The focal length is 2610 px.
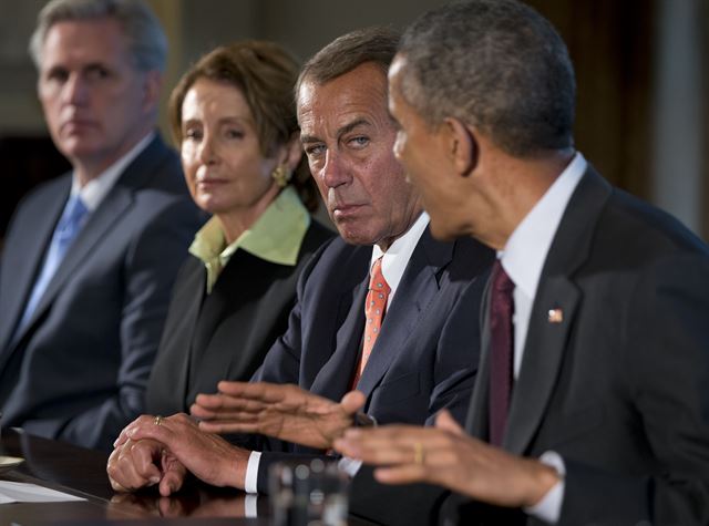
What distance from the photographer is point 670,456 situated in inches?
139

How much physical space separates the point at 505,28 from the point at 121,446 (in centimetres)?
150

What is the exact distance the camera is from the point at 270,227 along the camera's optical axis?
6824 mm

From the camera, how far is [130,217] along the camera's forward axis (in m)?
8.10

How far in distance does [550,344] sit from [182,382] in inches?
121

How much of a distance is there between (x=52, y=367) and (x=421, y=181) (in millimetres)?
3976

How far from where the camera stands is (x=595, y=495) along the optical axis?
3.44m

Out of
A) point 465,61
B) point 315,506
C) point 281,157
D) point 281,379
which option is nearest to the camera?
point 315,506

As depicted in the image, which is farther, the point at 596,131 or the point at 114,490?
the point at 596,131

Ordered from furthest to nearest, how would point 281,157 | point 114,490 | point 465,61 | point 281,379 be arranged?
point 281,157 → point 281,379 → point 114,490 → point 465,61

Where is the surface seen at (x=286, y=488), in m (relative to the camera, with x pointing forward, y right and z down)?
(3.02, -0.08, 0.26)

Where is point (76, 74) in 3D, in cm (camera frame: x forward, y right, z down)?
(902, -96, -65)

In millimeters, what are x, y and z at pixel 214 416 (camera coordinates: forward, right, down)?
(4082, -219, 241)

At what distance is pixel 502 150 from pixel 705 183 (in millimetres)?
7172

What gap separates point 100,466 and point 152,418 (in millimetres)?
309

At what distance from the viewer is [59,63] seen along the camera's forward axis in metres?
9.09

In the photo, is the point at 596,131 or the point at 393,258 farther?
the point at 596,131

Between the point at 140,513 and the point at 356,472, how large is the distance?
0.39m

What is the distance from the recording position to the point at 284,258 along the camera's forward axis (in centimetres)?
667

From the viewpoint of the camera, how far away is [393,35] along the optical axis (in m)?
5.49

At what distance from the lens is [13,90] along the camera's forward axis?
15.6m

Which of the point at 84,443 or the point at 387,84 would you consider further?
the point at 84,443

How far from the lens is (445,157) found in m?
3.90
